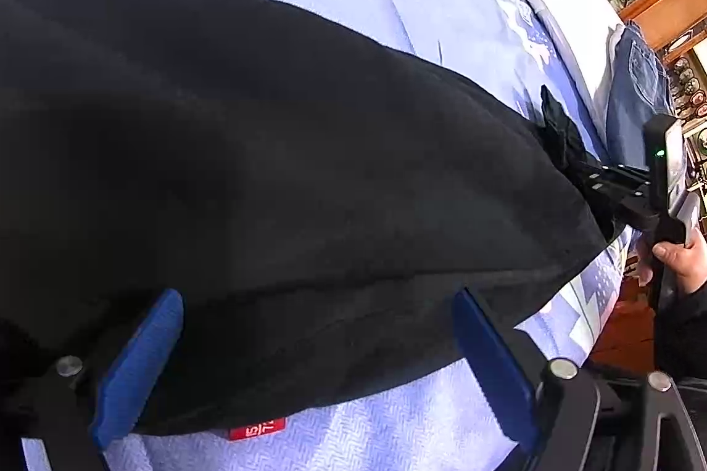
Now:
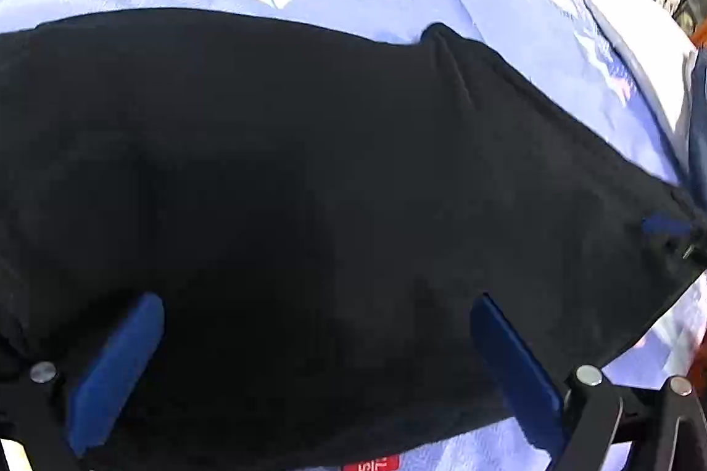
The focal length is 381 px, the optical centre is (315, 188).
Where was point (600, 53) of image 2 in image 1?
[521, 18]
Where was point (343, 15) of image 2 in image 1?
out of view
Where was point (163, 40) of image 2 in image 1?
[42, 11]
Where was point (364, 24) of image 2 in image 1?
out of view
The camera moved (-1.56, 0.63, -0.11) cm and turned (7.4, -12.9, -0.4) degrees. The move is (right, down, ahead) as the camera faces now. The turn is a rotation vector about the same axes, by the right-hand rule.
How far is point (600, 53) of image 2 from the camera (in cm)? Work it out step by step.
In image 1: (521, 18)
Lens distortion: too large to triangulate
Depth by eye ≈ 53.2 cm
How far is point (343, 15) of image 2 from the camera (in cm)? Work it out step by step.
In image 1: out of view, so can't triangulate
Depth by eye ≈ 24.1 cm
